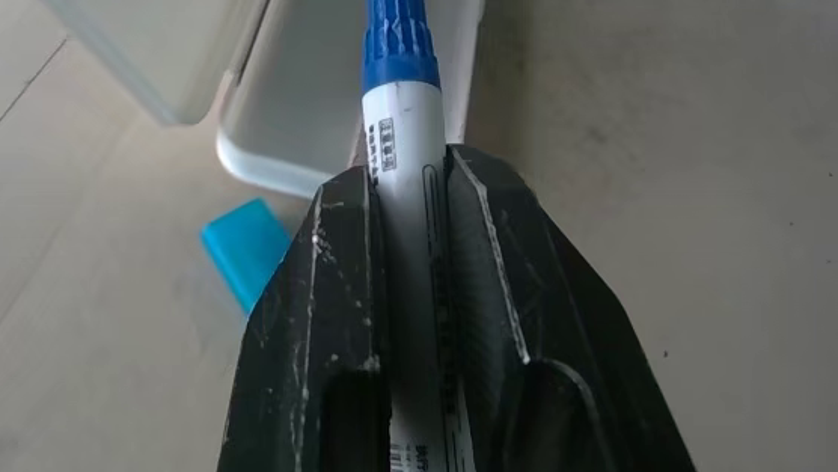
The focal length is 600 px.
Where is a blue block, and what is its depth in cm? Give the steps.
Position in the image: (246, 242)
Opposite edges: (222, 272), (286, 232)
Apparent span = √((286 − 222)² + (272 − 232)²) = 75 px
True span ≈ 2.3 cm
Depth = focal length × true span ÷ apparent span = 600 × 2.3 ÷ 75 = 18.4 cm
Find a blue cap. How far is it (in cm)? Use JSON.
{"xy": [397, 50], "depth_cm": 10.4}
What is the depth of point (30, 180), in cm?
18.4
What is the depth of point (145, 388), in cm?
16.4
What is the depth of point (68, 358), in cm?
16.3
